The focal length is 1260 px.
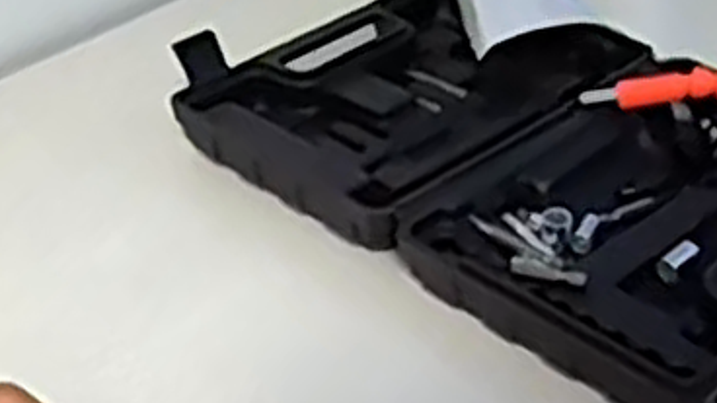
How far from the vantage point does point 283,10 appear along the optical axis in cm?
93.4

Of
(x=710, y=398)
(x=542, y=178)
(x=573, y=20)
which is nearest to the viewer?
(x=710, y=398)

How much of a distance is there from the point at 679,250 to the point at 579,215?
51 millimetres

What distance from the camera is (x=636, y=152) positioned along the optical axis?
647 millimetres

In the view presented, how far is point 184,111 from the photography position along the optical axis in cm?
67.8

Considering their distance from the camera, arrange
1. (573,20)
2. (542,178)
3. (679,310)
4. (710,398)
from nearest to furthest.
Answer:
(710,398), (679,310), (542,178), (573,20)

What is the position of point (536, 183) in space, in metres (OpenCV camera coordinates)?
(0.086, -0.008, 0.604)

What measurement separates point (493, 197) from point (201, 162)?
17.0 centimetres

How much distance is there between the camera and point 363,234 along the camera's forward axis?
1.933ft

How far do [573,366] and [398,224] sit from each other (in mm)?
108

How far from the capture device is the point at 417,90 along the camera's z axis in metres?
0.71

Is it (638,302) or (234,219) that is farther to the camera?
(234,219)

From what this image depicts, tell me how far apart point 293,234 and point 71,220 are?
12.9cm

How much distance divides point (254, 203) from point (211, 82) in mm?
83

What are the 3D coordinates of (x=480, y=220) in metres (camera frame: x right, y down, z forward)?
(0.056, 0.009, 0.573)

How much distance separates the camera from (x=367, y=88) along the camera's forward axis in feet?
2.26

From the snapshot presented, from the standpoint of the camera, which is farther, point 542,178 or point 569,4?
point 569,4

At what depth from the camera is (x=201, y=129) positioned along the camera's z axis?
26.25 inches

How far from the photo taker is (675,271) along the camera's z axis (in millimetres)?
553

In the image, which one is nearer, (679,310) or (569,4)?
(679,310)

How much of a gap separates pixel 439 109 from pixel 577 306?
197 mm

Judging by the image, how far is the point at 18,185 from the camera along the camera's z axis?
2.343ft

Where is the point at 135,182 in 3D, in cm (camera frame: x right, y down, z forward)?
(-12.2, -1.1, 69.5)
